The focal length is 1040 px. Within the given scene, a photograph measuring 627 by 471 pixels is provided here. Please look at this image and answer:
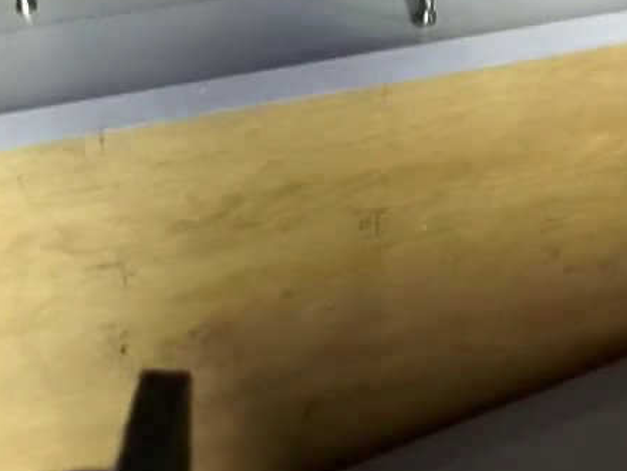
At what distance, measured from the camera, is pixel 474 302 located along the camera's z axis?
20.80 inches

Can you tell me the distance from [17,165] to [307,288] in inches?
5.87

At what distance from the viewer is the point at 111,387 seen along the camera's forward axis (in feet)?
1.633

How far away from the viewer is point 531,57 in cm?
45.8

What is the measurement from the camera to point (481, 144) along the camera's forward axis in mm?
476

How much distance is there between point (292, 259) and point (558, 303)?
5.95 inches

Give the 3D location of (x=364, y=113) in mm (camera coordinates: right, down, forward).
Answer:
(21, -51, 450)

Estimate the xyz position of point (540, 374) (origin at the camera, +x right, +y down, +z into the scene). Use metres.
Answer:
(0.123, 0.076, 0.571)

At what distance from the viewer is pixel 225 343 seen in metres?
0.501

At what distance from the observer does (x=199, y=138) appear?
0.436 m

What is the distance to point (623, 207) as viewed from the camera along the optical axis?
20.44 inches

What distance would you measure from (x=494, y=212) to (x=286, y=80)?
12.5 cm

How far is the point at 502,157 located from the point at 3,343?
24.2 centimetres

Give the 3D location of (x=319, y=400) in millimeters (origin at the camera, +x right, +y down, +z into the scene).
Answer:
(3, 86, 539)

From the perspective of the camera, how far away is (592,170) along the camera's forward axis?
50.1cm

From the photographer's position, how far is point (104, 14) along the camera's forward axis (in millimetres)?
553

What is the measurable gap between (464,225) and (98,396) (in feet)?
0.636

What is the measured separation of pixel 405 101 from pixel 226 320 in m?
0.132
